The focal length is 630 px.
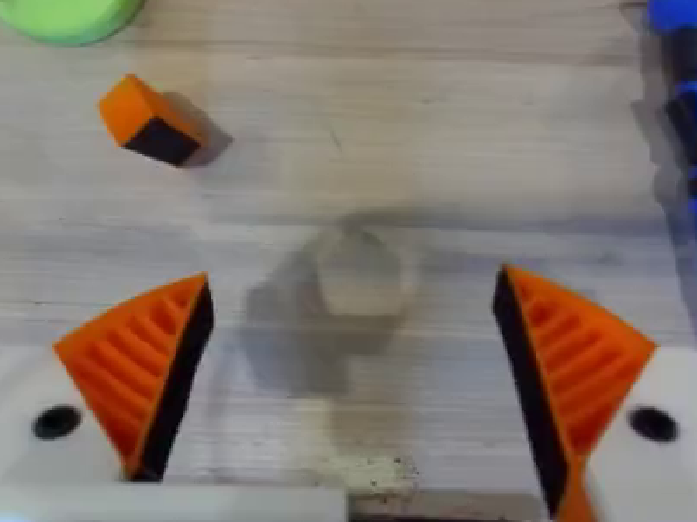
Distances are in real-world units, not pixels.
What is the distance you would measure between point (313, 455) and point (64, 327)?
0.495 ft

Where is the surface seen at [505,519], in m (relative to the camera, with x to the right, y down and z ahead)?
(0.084, 0.139, 0.342)

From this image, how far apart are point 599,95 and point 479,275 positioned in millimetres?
113

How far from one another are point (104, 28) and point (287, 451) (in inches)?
9.52

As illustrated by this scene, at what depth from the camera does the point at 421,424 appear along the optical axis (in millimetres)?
341

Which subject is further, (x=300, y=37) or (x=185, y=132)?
(x=300, y=37)

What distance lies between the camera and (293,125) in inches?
13.16

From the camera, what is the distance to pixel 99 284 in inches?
13.28

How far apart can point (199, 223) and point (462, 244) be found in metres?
0.140

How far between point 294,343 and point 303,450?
5.8 centimetres

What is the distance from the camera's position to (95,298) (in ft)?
1.107

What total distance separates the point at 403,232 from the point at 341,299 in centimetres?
4.9

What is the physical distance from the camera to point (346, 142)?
0.335m

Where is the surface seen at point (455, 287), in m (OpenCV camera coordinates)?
(0.057, 0.014, 0.338)

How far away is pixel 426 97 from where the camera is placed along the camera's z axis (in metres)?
0.334

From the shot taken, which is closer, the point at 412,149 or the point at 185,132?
the point at 185,132

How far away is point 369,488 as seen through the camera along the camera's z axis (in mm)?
342

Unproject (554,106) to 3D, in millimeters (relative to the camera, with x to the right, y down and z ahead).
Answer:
(108, -81, 334)

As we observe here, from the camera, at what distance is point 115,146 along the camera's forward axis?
13.17 inches

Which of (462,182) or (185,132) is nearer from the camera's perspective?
(185,132)

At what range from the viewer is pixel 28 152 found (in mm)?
335
